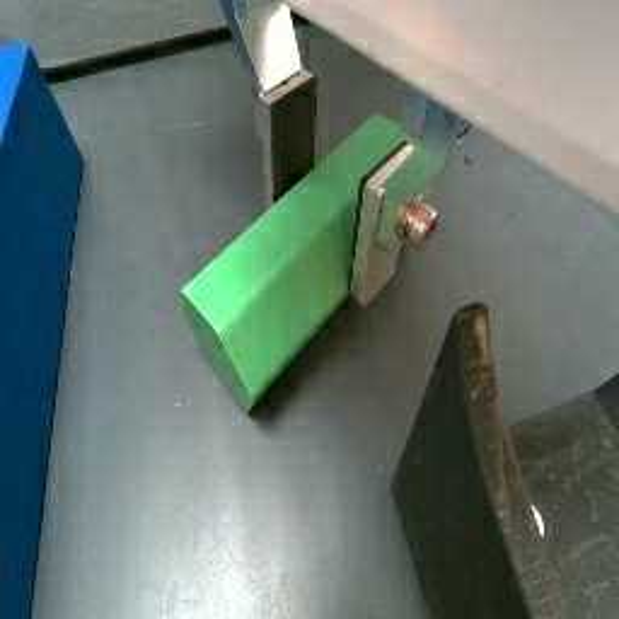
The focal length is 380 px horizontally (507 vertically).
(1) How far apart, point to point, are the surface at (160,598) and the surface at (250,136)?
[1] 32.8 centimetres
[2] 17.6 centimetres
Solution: [2] 17.6 centimetres
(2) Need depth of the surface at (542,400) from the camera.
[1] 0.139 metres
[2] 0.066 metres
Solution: [1] 0.139 metres
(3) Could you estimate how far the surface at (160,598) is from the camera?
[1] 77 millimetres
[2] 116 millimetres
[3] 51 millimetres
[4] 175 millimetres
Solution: [2] 116 millimetres
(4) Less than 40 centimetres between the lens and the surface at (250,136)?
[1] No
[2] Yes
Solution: [2] Yes
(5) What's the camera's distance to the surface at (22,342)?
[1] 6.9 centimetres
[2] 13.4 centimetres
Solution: [2] 13.4 centimetres
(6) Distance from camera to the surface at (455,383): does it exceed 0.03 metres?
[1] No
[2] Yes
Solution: [2] Yes
